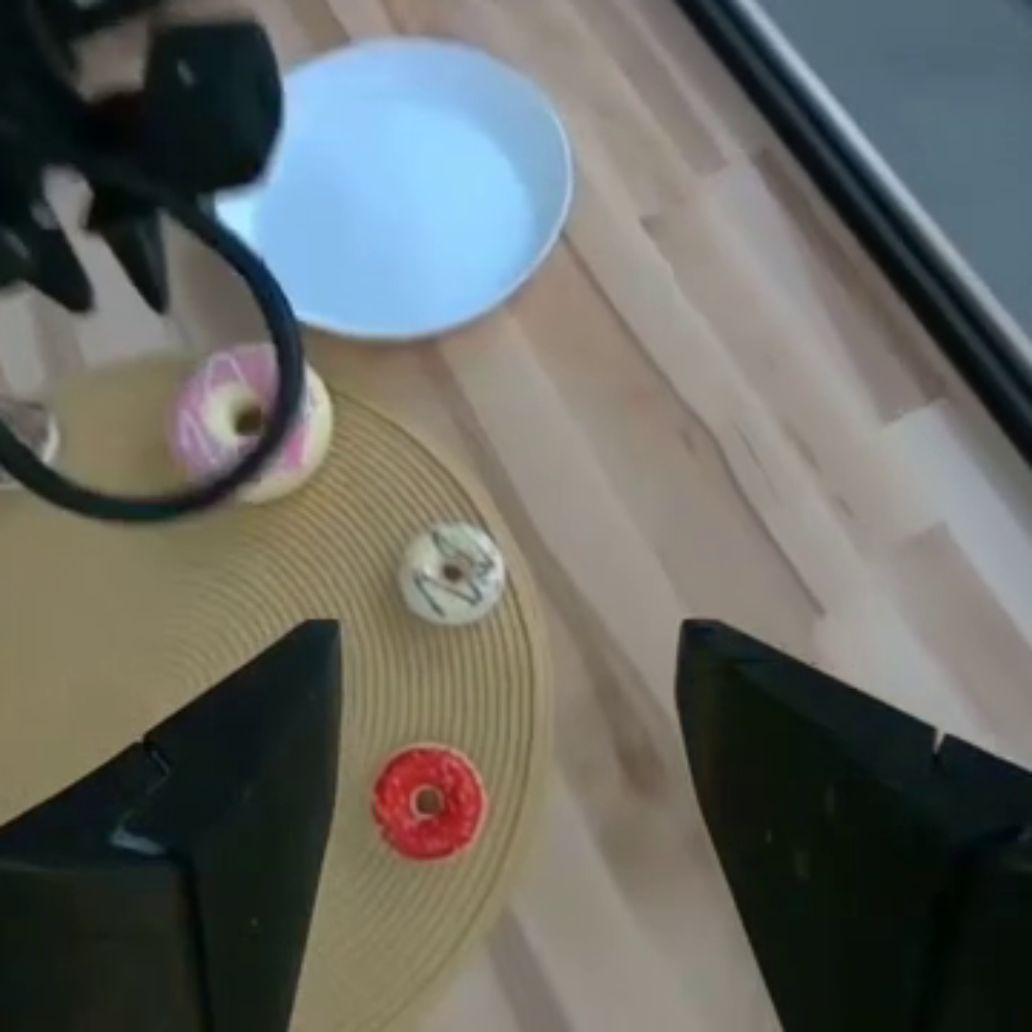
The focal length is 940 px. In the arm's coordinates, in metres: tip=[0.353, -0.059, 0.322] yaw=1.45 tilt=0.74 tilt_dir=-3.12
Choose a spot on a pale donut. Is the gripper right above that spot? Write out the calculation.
Pale donut: at (454, 571)
Going straight down, the gripper lands at: (560, 821)
Offset right in the image ≈ -0.045 m
Offset up in the image ≈ 0.111 m
Image right, in the arm's axes = (cos(yaw), sin(yaw)) = (cos(1.45), sin(1.45)) = (0.121, 0.993)
Image up, in the arm's axes = (-sin(yaw), cos(yaw)) = (-0.993, 0.121)
Move = offset right * image right + offset up * image up = -0.045 * (0.121, 0.993) + 0.111 * (-0.993, 0.121) = (-0.116, -0.031) m
Goal = tip + move = (0.353, -0.059) + (-0.116, -0.031) = (0.237, -0.090) m
Distance to move = sqrt((-0.116)^2 + (-0.031)^2) = 0.120 m
Lined up (within 0.02 m)? 0.120 >= 0.02, so no
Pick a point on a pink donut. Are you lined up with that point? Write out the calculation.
Pink donut: at (225, 399)
Going straight down, the gripper lands at: (560, 821)
Offset right in the image ≈ -0.158 m
Offset up in the image ≈ 0.198 m
Image right, in the arm's axes = (cos(yaw), sin(yaw)) = (cos(1.45), sin(1.45)) = (0.121, 0.993)
Image up, in the arm's axes = (-sin(yaw), cos(yaw)) = (-0.993, 0.121)
Move = offset right * image right + offset up * image up = -0.158 * (0.121, 0.993) + 0.198 * (-0.993, 0.121) = (-0.216, -0.133) m
Goal = tip + move = (0.353, -0.059) + (-0.216, -0.133) = (0.137, -0.192) m
Distance to move = sqrt((-0.216)^2 + (-0.133)^2) = 0.254 m
Lined up (within 0.02 m)? 0.254 >= 0.02, so no
